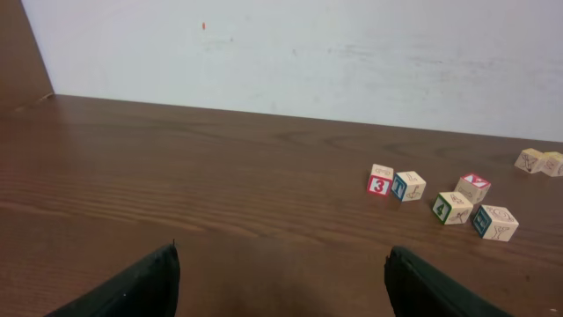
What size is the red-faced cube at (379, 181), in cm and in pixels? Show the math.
Physical size ≈ 4.0 cm
Edge pixels: (377, 193), (384, 166)
Apparent size = √((384 − 377)² + (193 − 166)²) = 28 px
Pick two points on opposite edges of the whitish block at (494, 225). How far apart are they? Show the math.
Physical size ≈ 3.9 cm
Edge pixels: (493, 239), (497, 207)
Apparent size = √((497 − 493)² + (239 − 207)²) = 32 px
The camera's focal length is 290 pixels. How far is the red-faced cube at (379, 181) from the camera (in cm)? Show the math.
Distance = focal length × physical size / apparent size = 290 × 4.0 / 28 = 41.4 cm
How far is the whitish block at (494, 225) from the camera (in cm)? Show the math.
Distance = focal length × physical size / apparent size = 290 × 3.9 / 32 = 35.3 cm
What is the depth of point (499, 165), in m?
0.494
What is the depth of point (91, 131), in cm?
50.7
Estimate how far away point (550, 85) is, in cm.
53.7
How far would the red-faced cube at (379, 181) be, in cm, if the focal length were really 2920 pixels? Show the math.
Distance = focal length × physical size / apparent size = 2920 × 4.0 / 28 = 417.1 cm
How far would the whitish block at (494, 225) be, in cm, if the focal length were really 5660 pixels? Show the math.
Distance = focal length × physical size / apparent size = 5660 × 3.9 / 32 = 689.8 cm
